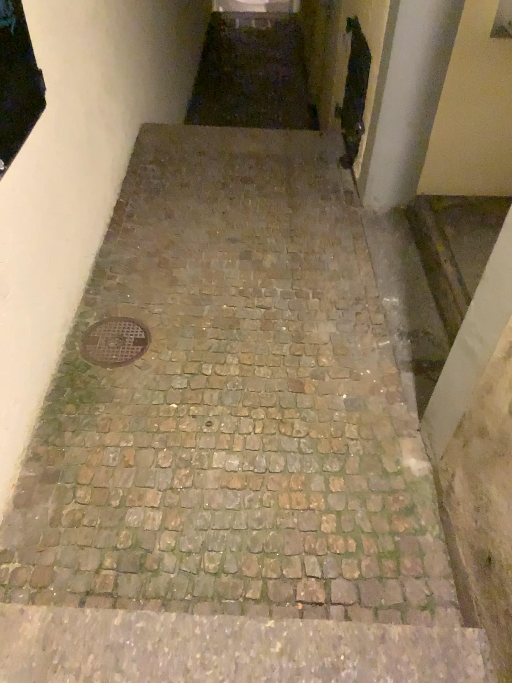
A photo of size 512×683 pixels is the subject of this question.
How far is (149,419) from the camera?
2.11 m

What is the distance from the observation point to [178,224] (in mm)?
2992

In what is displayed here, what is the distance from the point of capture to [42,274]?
2.06 m

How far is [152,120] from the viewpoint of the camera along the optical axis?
4.16 meters

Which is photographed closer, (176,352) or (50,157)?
(50,157)

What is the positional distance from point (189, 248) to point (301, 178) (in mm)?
922

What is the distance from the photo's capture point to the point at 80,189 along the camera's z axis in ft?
8.03

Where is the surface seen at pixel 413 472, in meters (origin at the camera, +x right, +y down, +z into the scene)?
(0.55, 0.48, 1.95)

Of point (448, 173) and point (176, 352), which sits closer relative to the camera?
point (176, 352)

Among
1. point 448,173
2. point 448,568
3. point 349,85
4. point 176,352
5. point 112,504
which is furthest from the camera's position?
point 349,85

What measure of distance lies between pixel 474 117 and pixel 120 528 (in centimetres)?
239

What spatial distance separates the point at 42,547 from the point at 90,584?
0.69 ft

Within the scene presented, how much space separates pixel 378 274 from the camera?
2.70 m

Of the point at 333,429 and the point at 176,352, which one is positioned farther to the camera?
the point at 176,352

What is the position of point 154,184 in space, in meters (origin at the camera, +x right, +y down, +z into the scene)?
(-0.58, -0.87, 3.27)

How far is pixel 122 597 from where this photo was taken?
165 cm

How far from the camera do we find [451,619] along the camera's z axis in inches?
59.7

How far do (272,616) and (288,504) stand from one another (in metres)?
0.43

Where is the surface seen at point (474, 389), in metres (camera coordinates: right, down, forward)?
(0.63, 0.16, 1.61)

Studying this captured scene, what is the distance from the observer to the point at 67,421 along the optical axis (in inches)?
82.5

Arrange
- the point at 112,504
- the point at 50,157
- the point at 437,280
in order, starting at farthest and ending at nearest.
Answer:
1. the point at 437,280
2. the point at 50,157
3. the point at 112,504

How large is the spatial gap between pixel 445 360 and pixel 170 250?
1.55 metres

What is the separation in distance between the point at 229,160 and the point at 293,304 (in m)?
1.37
